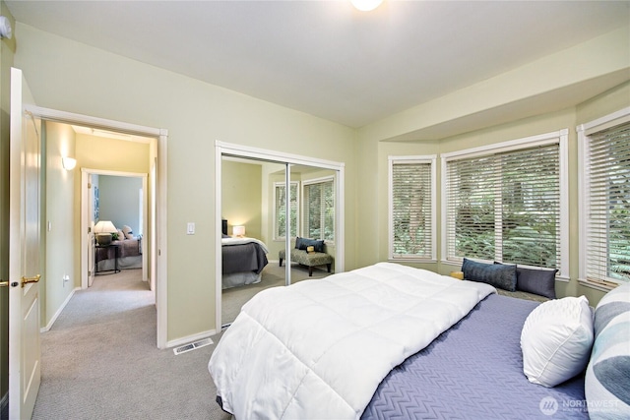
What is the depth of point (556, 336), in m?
0.94
